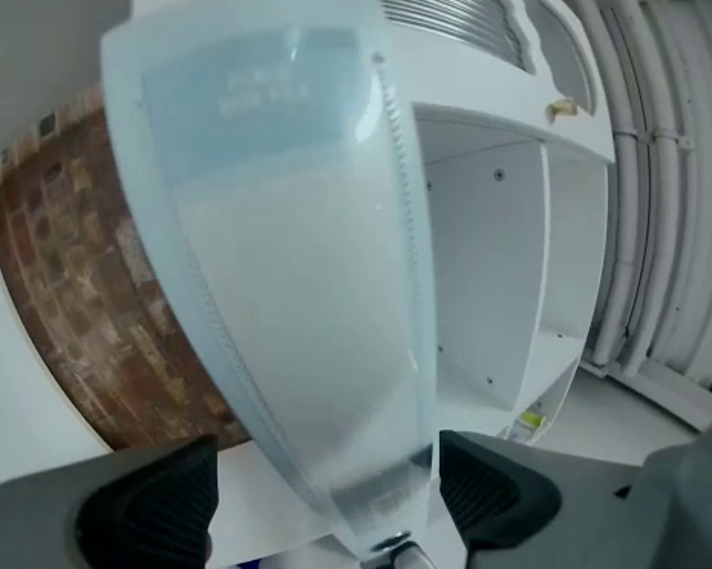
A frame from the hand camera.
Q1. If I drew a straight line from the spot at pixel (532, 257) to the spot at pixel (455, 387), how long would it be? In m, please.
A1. 0.269

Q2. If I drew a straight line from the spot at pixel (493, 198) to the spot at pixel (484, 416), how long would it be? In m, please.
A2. 0.328

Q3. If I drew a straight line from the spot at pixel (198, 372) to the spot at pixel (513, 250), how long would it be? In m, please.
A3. 0.570

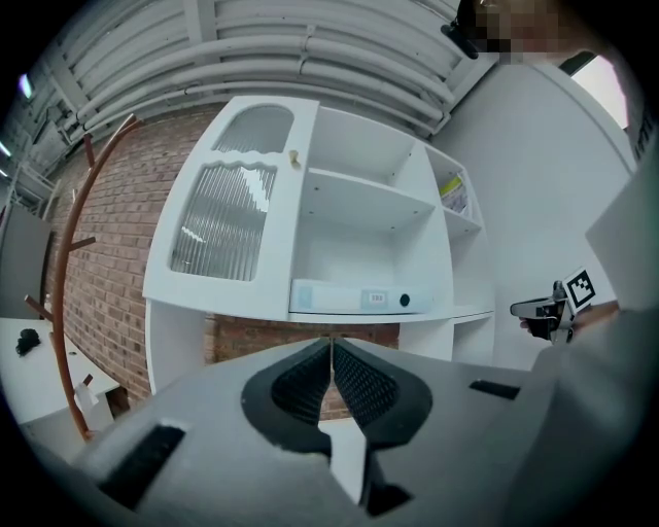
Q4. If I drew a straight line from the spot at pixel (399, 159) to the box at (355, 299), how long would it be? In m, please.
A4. 0.637

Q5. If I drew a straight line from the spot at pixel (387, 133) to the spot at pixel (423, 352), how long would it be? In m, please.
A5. 0.772

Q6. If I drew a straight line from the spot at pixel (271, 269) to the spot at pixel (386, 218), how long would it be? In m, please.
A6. 0.421

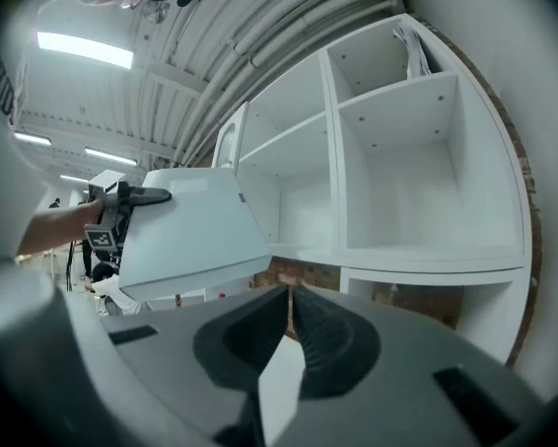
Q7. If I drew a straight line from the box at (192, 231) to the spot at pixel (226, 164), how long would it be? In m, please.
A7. 0.451

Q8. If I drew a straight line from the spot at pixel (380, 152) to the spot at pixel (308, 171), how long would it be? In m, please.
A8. 0.286

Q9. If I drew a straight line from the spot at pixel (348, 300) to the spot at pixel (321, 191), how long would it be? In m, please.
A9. 0.512

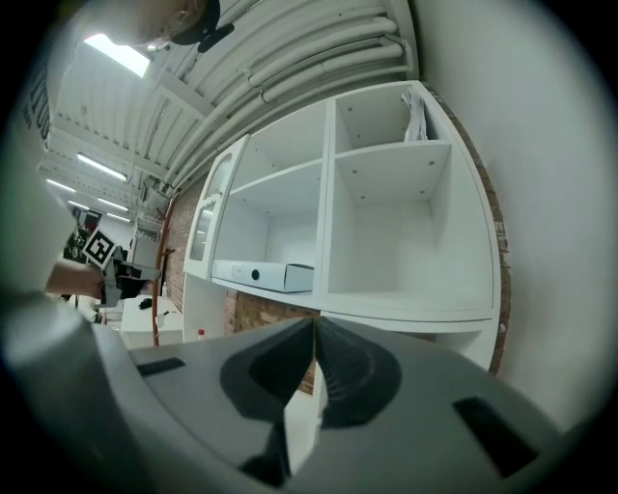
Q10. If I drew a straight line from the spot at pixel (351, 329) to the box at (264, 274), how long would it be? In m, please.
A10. 0.269

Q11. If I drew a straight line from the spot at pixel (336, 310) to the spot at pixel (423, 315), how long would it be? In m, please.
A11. 0.134

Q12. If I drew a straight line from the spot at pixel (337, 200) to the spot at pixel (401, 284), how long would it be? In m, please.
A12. 0.316

